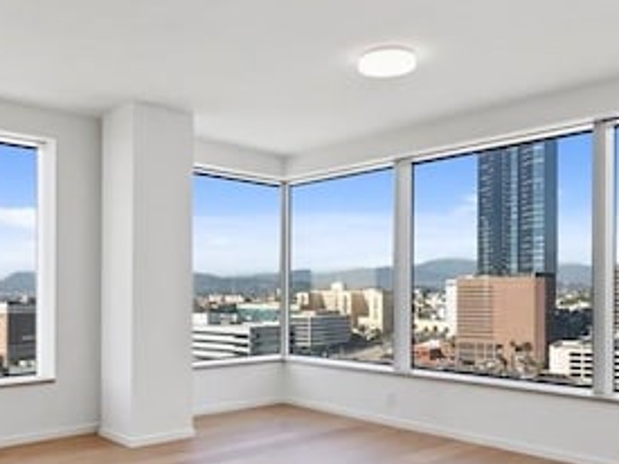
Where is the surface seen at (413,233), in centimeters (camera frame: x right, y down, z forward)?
(97, 4, 599)

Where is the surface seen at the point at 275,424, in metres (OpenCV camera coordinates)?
(-0.33, 1.81, 5.51)

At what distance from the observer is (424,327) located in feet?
18.9

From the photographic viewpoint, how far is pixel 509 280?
530 cm

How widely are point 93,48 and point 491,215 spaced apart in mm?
3506

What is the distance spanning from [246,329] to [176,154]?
2.26m

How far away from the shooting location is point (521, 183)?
17.5 ft

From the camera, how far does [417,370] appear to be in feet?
18.6

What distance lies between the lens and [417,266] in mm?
5940

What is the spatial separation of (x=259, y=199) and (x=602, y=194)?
11.2 ft

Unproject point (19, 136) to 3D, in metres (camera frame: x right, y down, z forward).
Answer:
(-2.38, -0.76, 4.89)

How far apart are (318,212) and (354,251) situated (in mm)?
635

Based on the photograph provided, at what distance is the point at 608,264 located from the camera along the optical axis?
15.2 feet

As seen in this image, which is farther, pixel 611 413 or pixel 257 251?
pixel 257 251

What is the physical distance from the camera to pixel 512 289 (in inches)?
207

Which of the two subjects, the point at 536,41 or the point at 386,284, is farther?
the point at 386,284

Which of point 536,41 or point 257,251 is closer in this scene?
point 536,41

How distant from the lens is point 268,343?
6.71 m

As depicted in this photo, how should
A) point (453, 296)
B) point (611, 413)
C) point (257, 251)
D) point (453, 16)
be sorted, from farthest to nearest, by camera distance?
1. point (257, 251)
2. point (453, 296)
3. point (611, 413)
4. point (453, 16)

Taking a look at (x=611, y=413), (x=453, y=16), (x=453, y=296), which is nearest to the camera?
(x=453, y=16)

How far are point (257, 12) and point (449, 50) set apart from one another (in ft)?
4.23

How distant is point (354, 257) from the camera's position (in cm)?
649

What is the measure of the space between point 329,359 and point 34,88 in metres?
3.84
